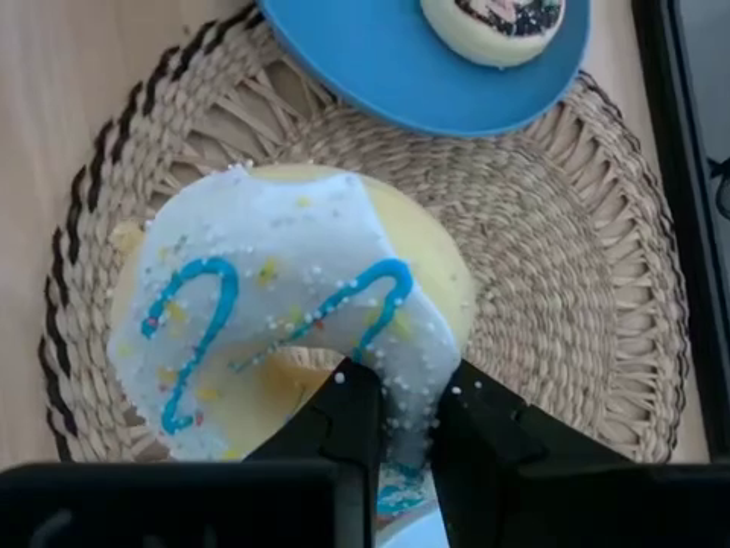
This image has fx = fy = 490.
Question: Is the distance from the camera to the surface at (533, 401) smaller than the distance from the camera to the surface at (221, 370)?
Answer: nope

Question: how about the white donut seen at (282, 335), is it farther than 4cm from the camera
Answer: yep

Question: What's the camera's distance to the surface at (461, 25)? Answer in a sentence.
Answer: In this image, the depth of the surface at (461, 25) is roughly 24.6cm.

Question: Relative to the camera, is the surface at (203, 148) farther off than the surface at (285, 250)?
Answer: yep

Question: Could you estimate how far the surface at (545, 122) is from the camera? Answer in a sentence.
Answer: The distance between the lens and the surface at (545, 122) is 30.3cm.

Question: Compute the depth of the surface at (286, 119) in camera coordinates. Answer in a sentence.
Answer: The camera sees the surface at (286, 119) at a depth of 23.9cm.

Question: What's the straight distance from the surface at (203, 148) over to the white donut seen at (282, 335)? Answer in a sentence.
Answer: The actual distance between the surface at (203, 148) and the white donut seen at (282, 335) is close to 16.4cm.

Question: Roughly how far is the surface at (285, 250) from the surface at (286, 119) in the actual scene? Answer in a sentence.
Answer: As the crow flies, the surface at (285, 250) to the surface at (286, 119) is 17.5cm.

